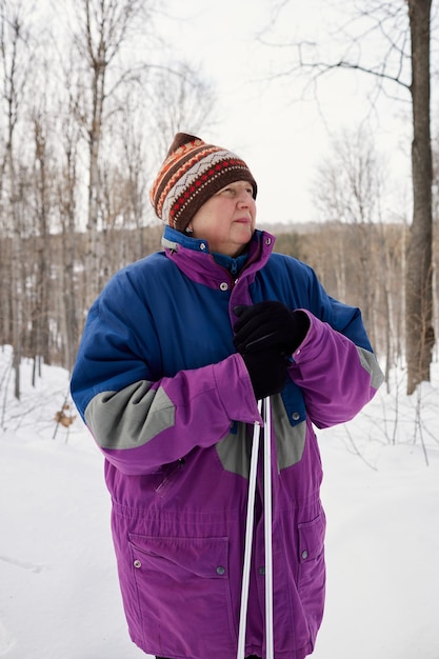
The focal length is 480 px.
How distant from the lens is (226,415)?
1.12m

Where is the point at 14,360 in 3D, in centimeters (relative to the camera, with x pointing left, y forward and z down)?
(492, 1144, 74)

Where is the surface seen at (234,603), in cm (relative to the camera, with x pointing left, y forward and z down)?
(-4, 118, 68)

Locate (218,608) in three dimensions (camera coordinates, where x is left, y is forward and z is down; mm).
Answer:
(3, 1175, 688)

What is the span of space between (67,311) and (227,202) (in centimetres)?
1561

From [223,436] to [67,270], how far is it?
648 inches

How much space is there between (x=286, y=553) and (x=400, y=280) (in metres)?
24.9

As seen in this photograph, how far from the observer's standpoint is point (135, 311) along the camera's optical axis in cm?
123

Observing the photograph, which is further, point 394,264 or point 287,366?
point 394,264

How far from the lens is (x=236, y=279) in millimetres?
1351

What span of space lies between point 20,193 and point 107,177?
3.53 metres

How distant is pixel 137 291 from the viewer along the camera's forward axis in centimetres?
127

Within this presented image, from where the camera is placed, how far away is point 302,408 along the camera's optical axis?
4.33 feet

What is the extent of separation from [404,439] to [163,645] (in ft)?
14.0

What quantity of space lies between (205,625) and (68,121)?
1355 cm

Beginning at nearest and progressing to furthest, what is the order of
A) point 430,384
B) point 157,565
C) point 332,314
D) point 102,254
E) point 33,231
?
point 157,565 → point 332,314 → point 430,384 → point 102,254 → point 33,231

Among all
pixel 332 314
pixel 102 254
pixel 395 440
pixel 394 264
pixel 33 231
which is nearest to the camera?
pixel 332 314

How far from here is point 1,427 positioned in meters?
6.14

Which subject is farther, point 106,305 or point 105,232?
point 105,232

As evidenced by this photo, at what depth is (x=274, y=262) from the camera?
4.87 feet

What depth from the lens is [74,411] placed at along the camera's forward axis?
10.0m

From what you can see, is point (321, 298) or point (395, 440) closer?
point (321, 298)

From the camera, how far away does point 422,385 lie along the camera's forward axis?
6031 mm
